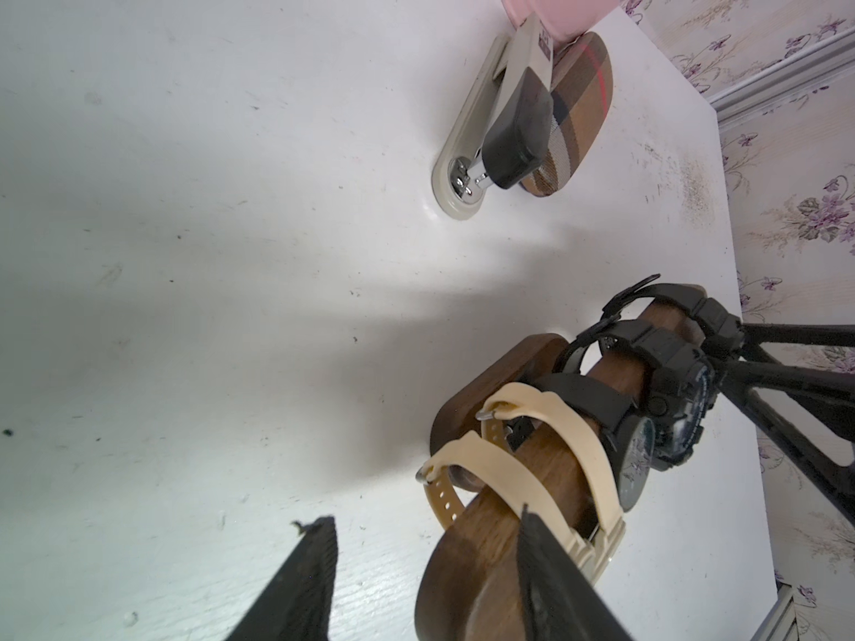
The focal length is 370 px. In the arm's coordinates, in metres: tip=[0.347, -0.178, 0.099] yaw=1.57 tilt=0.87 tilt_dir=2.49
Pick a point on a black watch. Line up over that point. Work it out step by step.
Black watch: at (629, 429)
Where the gripper would land: (314, 475)
Gap right in the image ≈ 0.099 m
Gap up in the image ≈ 0.019 m
Image right, in the arm's axes = (cos(yaw), sin(yaw)) = (cos(1.57), sin(1.57)) = (0.001, 1.000)
Image up, in the arm's axes = (-sin(yaw), cos(yaw)) = (-1.000, 0.001)
Move = gap right * image right + gap up * image up = 0.099 * (0.001, 1.000) + 0.019 * (-1.000, 0.001) = (-0.019, 0.099) m
Goal = tip + move = (0.347, -0.178) + (-0.019, 0.099) = (0.328, -0.079) m
Length of the move = sqrt((-0.019)^2 + 0.099^2) = 0.101 m
Lined up before moving (within 0.02 m)? 0.101 >= 0.02, so no
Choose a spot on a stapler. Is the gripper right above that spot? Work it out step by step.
Stapler: at (493, 152)
Where the gripper would land: (314, 475)
Gap right in the image ≈ 0.071 m
Gap up in the image ≈ 0.151 m
Image right, in the arm's axes = (cos(yaw), sin(yaw)) = (cos(1.57), sin(1.57)) = (0.001, 1.000)
Image up, in the arm's axes = (-sin(yaw), cos(yaw)) = (-1.000, 0.001)
Move = gap right * image right + gap up * image up = 0.071 * (0.001, 1.000) + 0.151 * (-1.000, 0.001) = (-0.151, 0.071) m
Goal = tip + move = (0.347, -0.178) + (-0.151, 0.071) = (0.196, -0.107) m
Length of the move = sqrt((-0.151)^2 + 0.071^2) = 0.167 m
Lined up (within 0.02 m)? 0.167 >= 0.02, so no
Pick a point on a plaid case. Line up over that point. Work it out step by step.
Plaid case: at (581, 80)
Where the gripper would land: (314, 475)
Gap right in the image ≈ 0.169 m
Gap up in the image ≈ 0.245 m
Image right, in the arm's axes = (cos(yaw), sin(yaw)) = (cos(1.57), sin(1.57)) = (0.001, 1.000)
Image up, in the arm's axes = (-sin(yaw), cos(yaw)) = (-1.000, 0.001)
Move = gap right * image right + gap up * image up = 0.169 * (0.001, 1.000) + 0.245 * (-1.000, 0.001) = (-0.245, 0.169) m
Goal = tip + move = (0.347, -0.178) + (-0.245, 0.169) = (0.102, -0.009) m
Length of the move = sqrt((-0.245)^2 + 0.169^2) = 0.298 m
Lined up before moving (within 0.02 m)? 0.298 >= 0.02, so no
